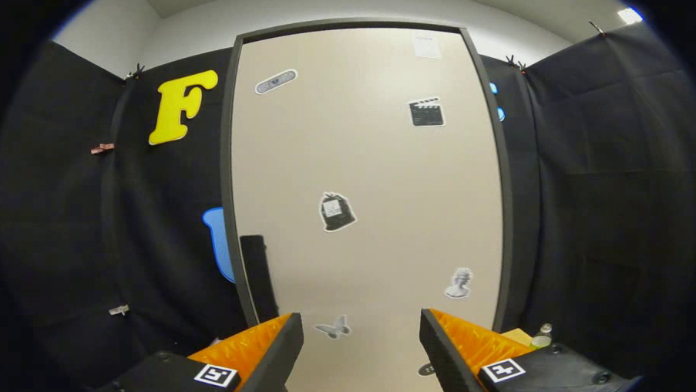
Q: am i right that the spot at column 527, row 74 is further from camera than the spot at column 168, row 199
Yes or no?
A: Yes
Q: What's the depth to the spot at column 351, row 48 in centimetres?
A: 30.8 cm
Q: Does the spot at column 312, row 271 or the spot at column 182, row 345 sit farther from the camera?
A: The spot at column 182, row 345
Q: How far off is the spot at column 330, row 389 from whoever took this picture in centimetres?
A: 30.2 cm
Q: Estimate the distance from the camera to the spot at column 324, row 82. Measure in centimetres.
A: 30.6 cm
Q: I'd like to know the distance between the spot at column 168, row 199 and the spot at column 330, row 389. Measure in centimetres.
A: 83.4 cm
Q: Roughly how far is the spot at column 324, row 82 from the spot at column 312, row 271 in the actual scene in centimetres?
A: 28.1 cm
